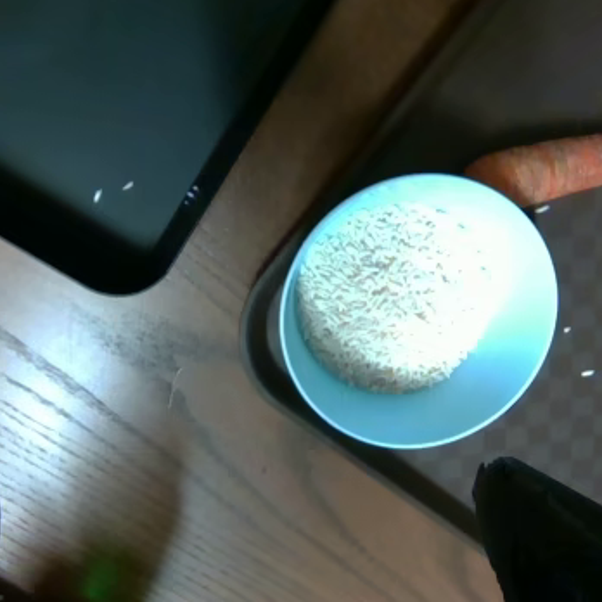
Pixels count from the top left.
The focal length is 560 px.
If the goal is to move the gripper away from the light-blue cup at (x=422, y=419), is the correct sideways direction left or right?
left
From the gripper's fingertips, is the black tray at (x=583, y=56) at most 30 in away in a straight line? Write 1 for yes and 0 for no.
1
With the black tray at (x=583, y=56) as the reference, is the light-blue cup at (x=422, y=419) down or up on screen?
down
